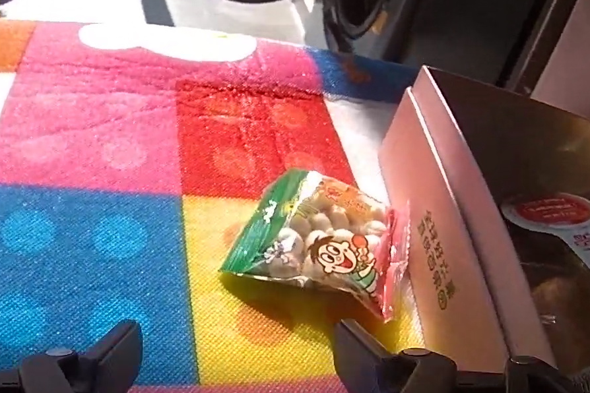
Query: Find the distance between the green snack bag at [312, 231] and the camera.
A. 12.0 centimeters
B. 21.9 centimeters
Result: B
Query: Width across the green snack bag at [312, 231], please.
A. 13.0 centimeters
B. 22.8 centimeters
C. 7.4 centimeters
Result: C
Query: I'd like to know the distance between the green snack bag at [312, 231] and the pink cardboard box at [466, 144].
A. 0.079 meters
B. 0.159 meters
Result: A
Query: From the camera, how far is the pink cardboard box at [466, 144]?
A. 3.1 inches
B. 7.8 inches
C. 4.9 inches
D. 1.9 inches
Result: B
